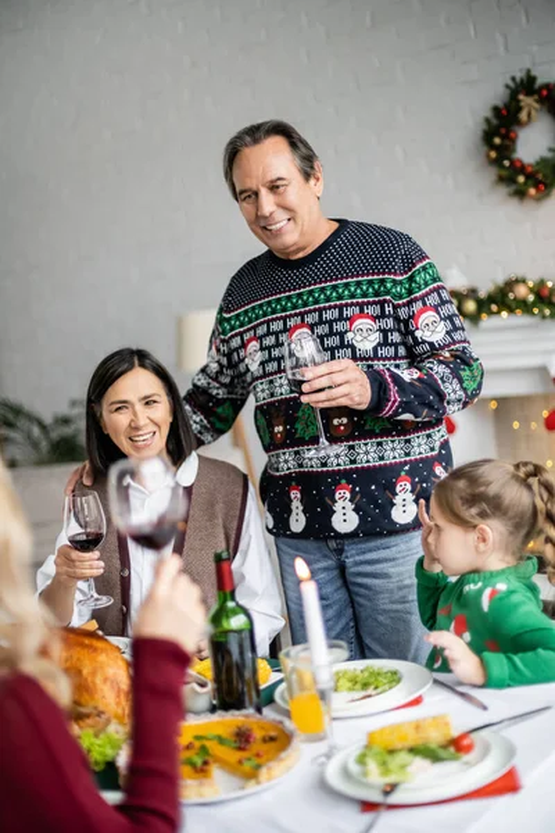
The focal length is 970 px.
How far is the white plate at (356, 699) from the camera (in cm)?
149.1
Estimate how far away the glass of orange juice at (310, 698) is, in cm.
128.7
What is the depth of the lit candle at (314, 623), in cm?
121.5
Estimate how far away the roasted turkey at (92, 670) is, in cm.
147.0
